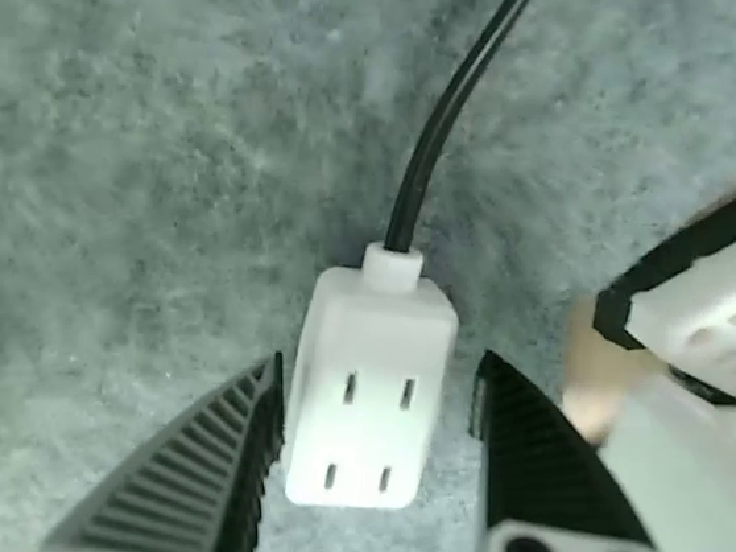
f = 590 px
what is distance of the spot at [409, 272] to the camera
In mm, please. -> 120
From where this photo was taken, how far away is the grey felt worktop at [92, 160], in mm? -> 112
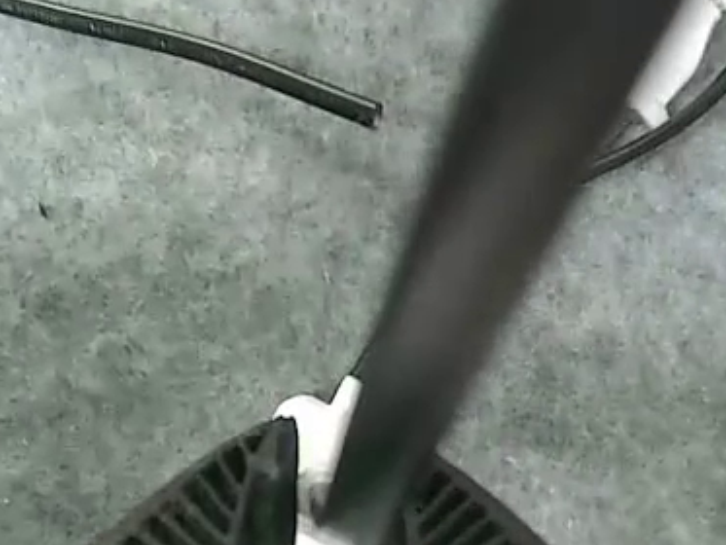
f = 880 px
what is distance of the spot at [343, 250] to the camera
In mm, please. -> 185
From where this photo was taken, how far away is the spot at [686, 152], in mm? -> 177
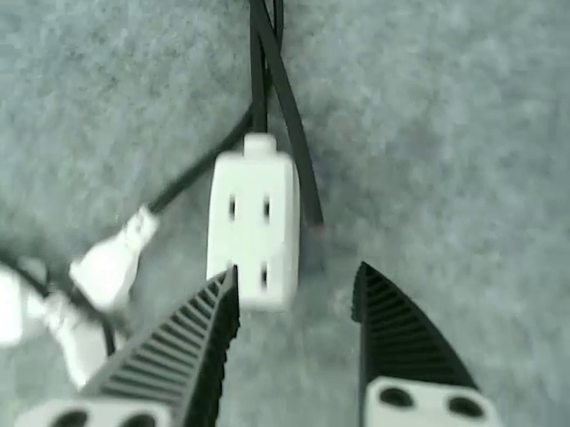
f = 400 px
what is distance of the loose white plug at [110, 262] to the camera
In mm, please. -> 156
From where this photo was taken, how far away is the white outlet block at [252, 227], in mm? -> 138
